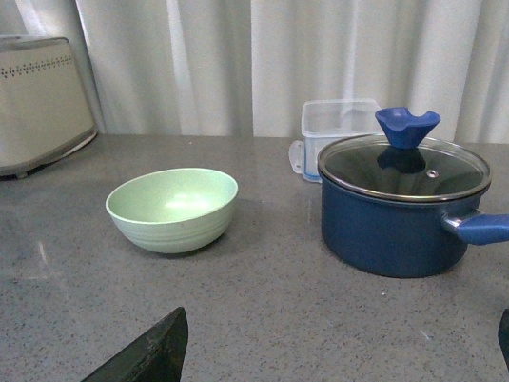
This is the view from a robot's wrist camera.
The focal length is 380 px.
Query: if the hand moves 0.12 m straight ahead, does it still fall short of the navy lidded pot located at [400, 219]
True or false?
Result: true
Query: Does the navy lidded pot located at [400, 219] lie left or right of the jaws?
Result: Right, I think.
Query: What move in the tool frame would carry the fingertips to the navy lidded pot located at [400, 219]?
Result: Move 0.072 m right, 0.082 m down and 0.210 m forward.
